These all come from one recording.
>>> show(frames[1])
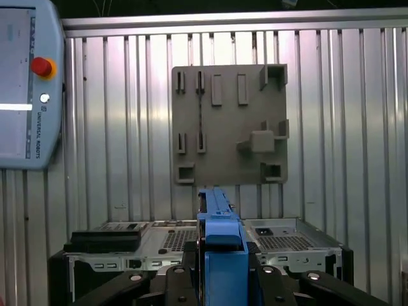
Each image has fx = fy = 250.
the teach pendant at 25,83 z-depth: 43 cm
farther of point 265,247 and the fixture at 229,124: The fixture at 229,124
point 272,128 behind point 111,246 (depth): 14 cm
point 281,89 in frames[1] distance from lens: 45 cm
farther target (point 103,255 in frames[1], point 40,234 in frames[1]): Point 40,234 in frames[1]
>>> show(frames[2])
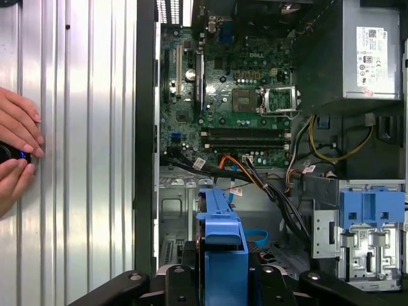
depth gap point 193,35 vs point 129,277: 34 cm
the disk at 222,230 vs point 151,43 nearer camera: The disk at 222,230
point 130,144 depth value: 46 cm
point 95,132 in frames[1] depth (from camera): 47 cm
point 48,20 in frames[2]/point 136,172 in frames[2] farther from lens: Point 48,20 in frames[2]
